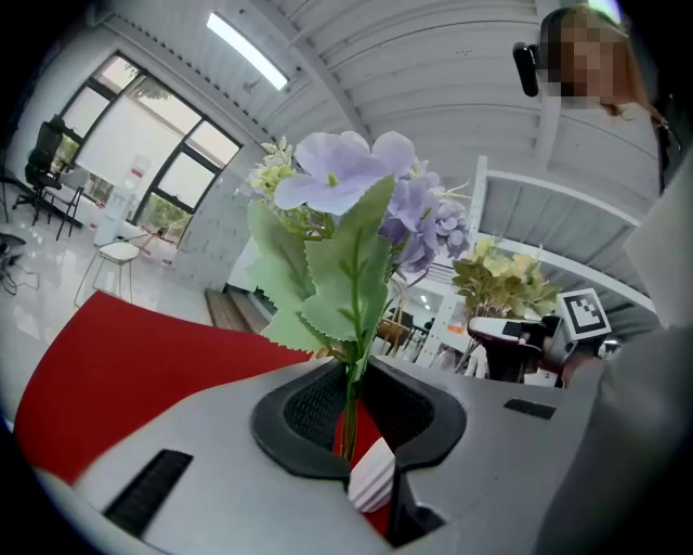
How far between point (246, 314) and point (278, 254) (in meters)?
2.367

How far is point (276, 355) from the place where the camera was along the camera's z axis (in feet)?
1.313

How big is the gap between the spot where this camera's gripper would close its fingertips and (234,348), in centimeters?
37.5

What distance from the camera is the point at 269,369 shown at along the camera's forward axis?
12.76 inches

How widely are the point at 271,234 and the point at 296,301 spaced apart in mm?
43

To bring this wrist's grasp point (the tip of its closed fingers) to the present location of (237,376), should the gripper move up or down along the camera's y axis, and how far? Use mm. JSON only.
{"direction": "down", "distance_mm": 138}

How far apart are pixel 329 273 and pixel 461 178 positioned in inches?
90.30

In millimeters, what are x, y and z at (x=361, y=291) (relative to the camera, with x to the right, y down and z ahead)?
(6, 8, 88)

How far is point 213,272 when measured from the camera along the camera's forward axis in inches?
83.89

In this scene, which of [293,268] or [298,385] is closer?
[298,385]

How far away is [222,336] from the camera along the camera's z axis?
33.6 centimetres

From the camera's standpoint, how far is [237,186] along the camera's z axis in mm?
2051

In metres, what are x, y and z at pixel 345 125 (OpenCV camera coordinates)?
(-0.058, -1.767, 1.516)

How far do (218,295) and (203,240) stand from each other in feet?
2.810

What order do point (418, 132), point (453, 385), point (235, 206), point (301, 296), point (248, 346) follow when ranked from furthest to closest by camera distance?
1. point (235, 206)
2. point (418, 132)
3. point (248, 346)
4. point (301, 296)
5. point (453, 385)

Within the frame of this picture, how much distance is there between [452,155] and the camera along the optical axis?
138.9cm

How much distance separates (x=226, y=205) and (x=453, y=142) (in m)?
3.051

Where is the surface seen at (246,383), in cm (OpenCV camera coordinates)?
(-5.1, 5.2, 6.3)

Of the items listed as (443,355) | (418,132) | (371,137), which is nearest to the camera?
(443,355)

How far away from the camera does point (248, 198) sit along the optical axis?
2228 millimetres

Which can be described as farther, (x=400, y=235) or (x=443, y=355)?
(x=443, y=355)

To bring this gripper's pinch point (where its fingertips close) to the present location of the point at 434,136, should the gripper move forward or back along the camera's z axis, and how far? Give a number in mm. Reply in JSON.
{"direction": "forward", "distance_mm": 1198}

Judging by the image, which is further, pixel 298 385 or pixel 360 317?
pixel 360 317

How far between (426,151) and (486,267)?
2044 mm

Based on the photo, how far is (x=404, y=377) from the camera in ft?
0.238

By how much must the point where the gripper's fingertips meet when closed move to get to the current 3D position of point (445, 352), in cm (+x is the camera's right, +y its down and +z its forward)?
(42.9, 30.2, 54.5)

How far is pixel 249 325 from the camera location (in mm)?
1727
